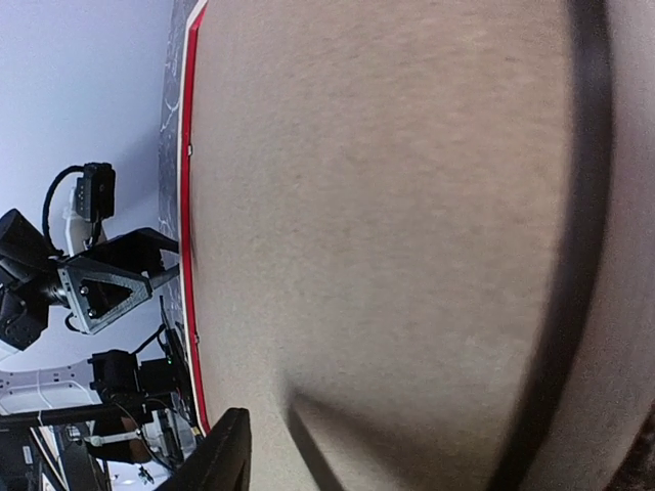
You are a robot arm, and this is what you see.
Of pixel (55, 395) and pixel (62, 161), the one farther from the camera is pixel (62, 161).
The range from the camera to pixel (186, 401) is 49.1 cm.
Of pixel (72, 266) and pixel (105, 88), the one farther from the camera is pixel (105, 88).
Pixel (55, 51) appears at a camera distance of 44.3 cm.
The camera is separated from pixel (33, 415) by 58.5 cm.
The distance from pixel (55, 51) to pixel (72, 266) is 50.2 cm.
